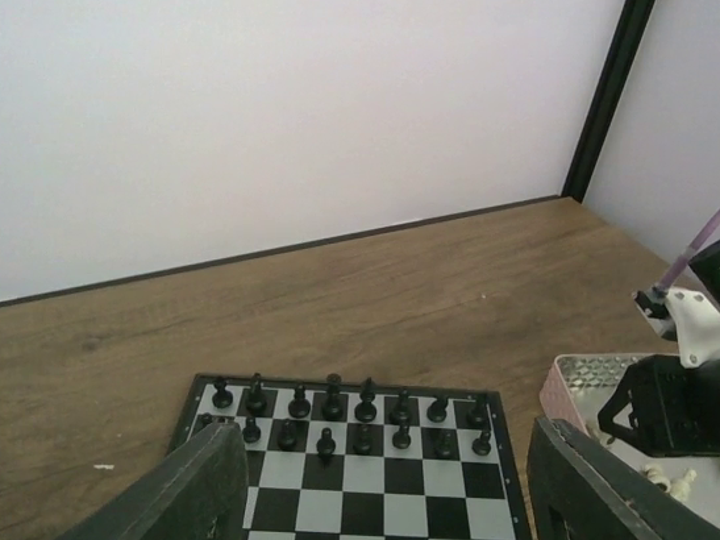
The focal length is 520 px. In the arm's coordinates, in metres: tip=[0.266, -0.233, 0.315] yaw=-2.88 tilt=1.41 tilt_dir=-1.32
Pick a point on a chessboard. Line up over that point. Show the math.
Chessboard: pixel (375, 480)
Where the gripper would land: below the image
Offset right in the image ≈ 0.019 m
Offset up in the image ≈ 0.178 m
Image right, in the arm's axes = (cos(yaw), sin(yaw)) = (cos(-2.88), sin(-2.88)) = (-0.966, -0.259)
Image up, in the arm's axes = (-sin(yaw), cos(yaw)) = (0.259, -0.966)
Move = offset right × image right + offset up × image up = 0.019 × (-0.966, -0.259) + 0.178 × (0.259, -0.966) = (0.028, -0.177) m
New position = tip + move = (0.266, -0.233) + (0.028, -0.177) = (0.294, -0.410) m
Length of the move = √(0.028² + (-0.177)²) = 0.179 m
Already lined up (within 0.02 m)? 0.179 ≥ 0.02, so no
